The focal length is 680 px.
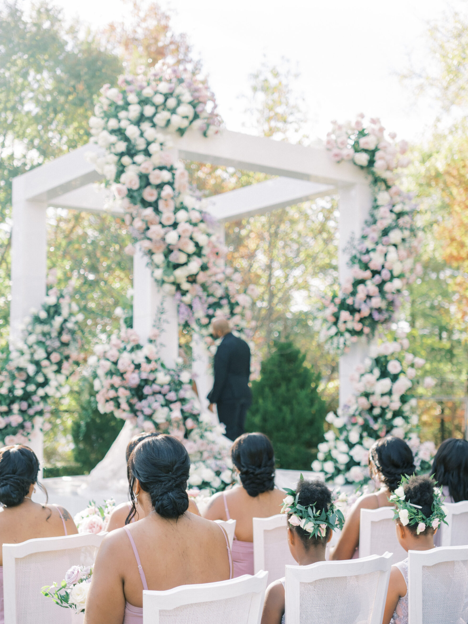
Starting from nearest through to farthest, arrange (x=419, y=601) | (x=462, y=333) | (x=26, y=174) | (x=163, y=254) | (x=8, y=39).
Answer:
(x=419, y=601) → (x=163, y=254) → (x=26, y=174) → (x=8, y=39) → (x=462, y=333)

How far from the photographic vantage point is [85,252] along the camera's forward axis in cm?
1309

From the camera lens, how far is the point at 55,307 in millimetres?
7323

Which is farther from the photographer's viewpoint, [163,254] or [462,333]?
[462,333]

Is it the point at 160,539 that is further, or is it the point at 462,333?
the point at 462,333

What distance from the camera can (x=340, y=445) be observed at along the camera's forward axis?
20.1 feet

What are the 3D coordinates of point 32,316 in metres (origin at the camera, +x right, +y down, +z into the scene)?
(-2.17, 0.05, 7.29)

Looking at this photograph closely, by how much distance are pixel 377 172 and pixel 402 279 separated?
1077 mm

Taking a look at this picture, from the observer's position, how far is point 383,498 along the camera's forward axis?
3318 mm

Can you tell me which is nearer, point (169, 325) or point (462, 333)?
point (169, 325)

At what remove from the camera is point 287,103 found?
13.5m

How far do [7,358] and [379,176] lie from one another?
14.0 ft

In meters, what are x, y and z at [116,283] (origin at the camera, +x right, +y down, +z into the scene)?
(-2.36, -0.57, 13.62)

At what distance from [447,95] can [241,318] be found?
653cm

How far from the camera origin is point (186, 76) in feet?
18.9

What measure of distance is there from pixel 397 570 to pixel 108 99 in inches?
181

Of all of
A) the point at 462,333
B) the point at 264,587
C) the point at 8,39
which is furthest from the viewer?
the point at 462,333

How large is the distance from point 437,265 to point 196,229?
12.6 meters

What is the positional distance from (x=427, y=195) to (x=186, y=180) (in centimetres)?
1013

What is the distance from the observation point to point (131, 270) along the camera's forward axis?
43.5 ft

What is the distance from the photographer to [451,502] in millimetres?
3534

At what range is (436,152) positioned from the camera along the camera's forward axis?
1332 centimetres

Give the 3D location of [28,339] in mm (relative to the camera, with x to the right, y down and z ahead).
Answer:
(-2147, 292, 7110)
